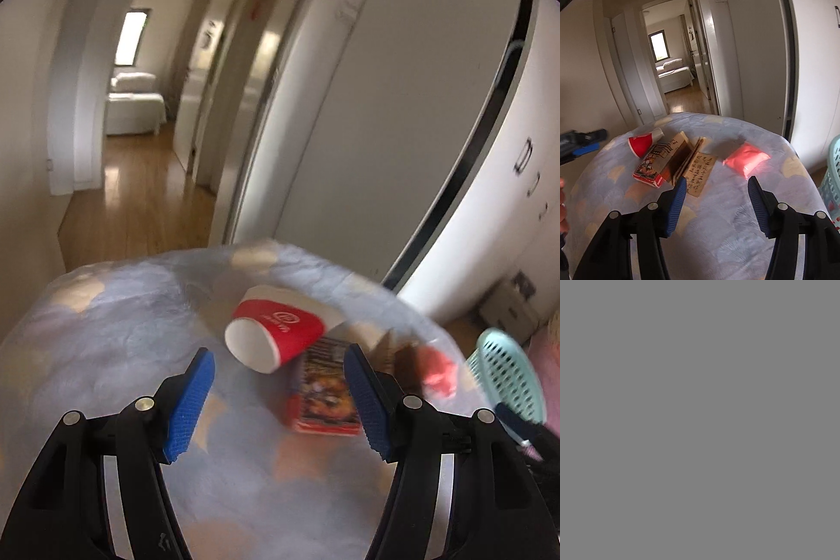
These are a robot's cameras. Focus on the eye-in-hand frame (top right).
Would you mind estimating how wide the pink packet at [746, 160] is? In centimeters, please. That'd be about 5.1 cm.
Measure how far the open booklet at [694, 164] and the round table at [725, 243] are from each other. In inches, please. approx 5.4 in
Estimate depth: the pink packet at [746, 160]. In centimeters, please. Somewhere near 19.2 cm.
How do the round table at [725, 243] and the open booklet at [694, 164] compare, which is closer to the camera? The round table.
